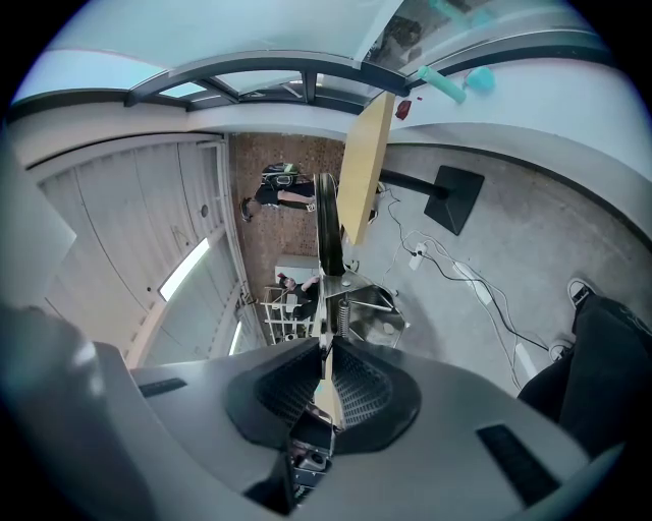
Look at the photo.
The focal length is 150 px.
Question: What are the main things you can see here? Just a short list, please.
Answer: Gripper, pale yellow board, black base, cables, windows, ceiling lights, people

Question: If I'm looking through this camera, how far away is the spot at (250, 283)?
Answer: approximately 14.6 feet

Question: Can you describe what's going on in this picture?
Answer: This is a wide fisheye view of an indoor room with a grey floor, white walls and large dark-framed windows, with the gripper's grey body and black fingers at the bottom. A pale yellow board stands near the middle with cables trailing across the floor to its right. Someone's dark-trousered legs and shoes show at the right edge, and people in dark clothes can be seen further back on the left.

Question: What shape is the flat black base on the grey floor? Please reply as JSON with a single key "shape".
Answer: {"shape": "square"}

